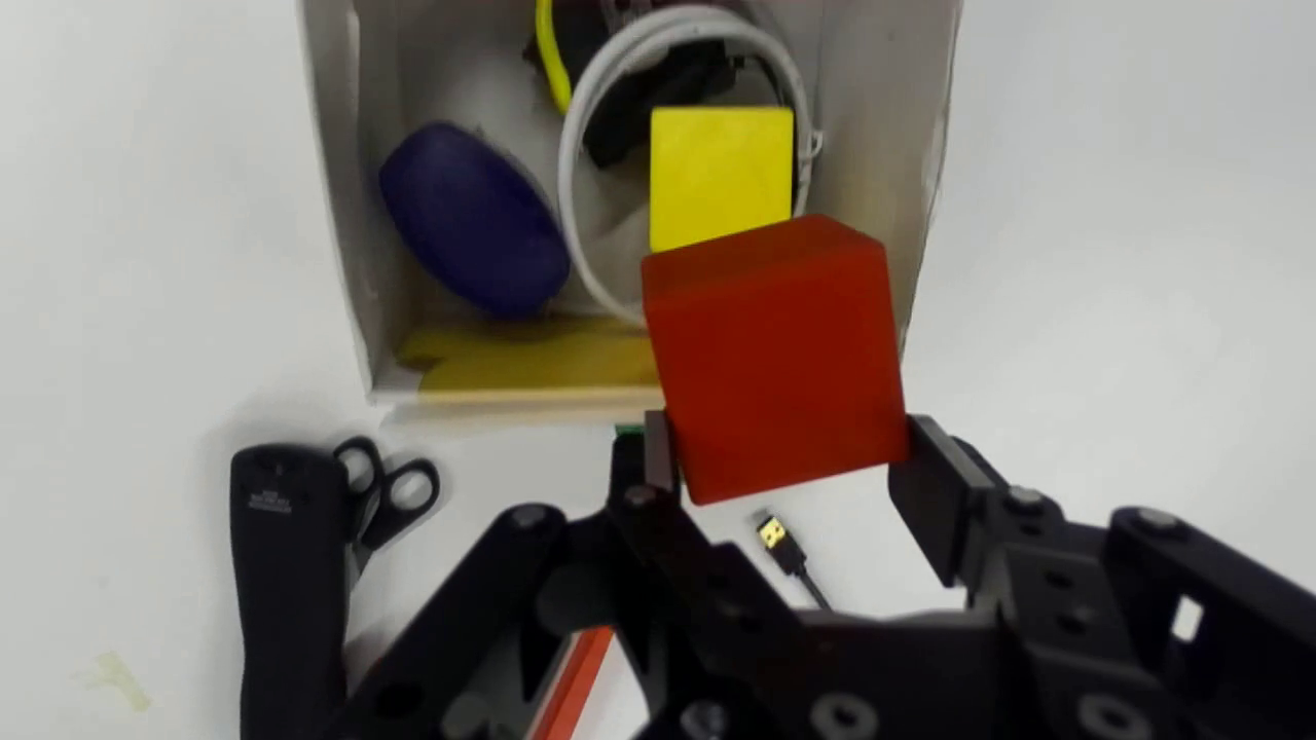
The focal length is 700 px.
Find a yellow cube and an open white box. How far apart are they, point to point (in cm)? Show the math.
Yellow cube: at (720, 170), depth ≈ 25.4 cm
Open white box: at (338, 205), depth ≈ 20.7 cm
Difference across the image ≈ 11.9 cm
Depth difference = 25.4 − 20.7 = 4.7 cm
Straight-line distance = √(difference across the image² + depth difference²) = √(11.9² + 4.7²) = 12.8 cm
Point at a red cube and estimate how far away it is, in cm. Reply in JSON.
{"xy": [775, 359], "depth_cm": 15.1}
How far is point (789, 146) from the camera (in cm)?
25.6
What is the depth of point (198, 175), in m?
0.284
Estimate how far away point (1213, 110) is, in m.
0.328
